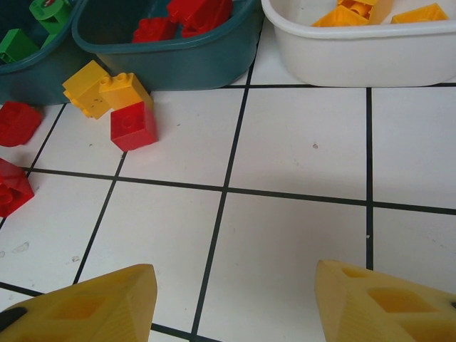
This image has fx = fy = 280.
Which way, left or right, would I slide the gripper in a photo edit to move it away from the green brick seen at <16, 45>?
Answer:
Right.
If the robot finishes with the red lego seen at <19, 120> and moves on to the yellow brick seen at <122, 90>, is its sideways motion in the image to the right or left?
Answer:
Right.
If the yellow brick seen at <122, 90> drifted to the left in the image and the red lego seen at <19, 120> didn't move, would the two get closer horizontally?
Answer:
Yes.
